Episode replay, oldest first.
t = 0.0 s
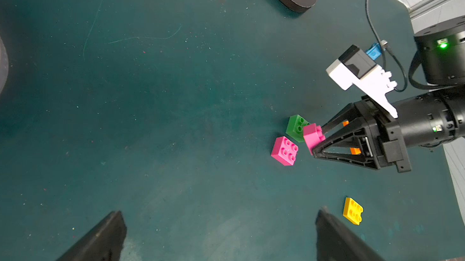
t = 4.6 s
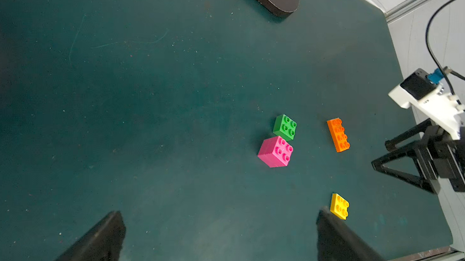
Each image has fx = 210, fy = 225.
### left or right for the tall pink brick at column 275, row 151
Right.

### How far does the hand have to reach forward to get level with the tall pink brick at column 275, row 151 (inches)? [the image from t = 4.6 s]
7.4 in.

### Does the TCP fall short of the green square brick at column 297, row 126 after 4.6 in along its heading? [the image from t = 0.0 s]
Yes.

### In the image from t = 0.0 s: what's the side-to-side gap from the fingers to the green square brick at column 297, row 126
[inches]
Right 4.8 in.

